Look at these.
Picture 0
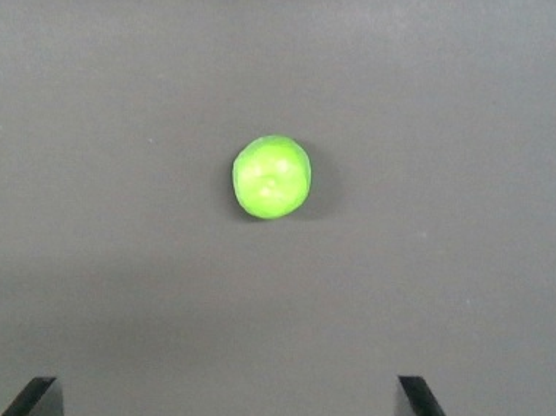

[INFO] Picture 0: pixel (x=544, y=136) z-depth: 564 millimetres
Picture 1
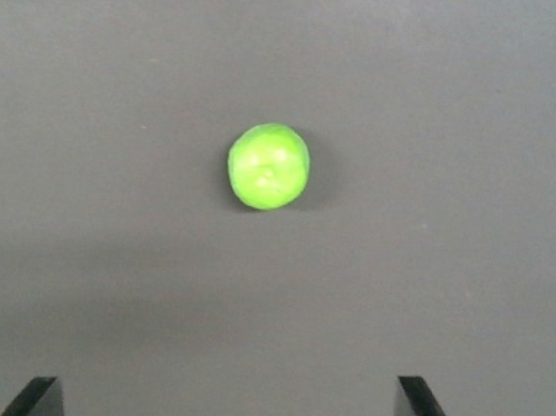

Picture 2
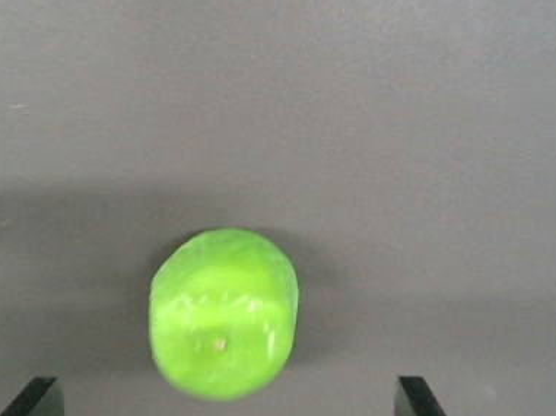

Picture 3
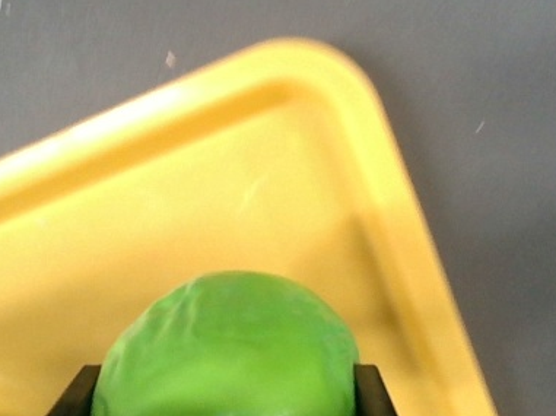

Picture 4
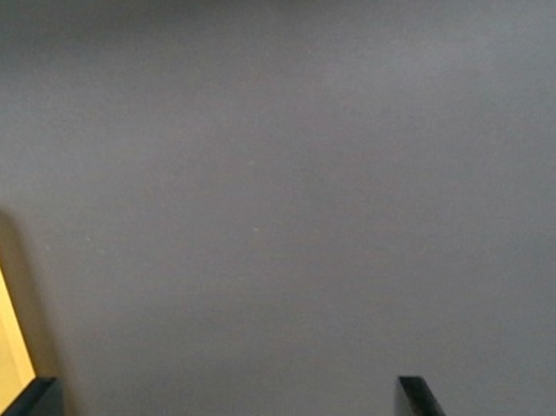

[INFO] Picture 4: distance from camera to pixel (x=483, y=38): 516 millimetres
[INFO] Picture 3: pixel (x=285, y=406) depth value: 129 millimetres
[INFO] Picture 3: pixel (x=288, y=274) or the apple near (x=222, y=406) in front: the apple near (x=222, y=406)
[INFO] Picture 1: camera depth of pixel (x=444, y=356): 600 millimetres
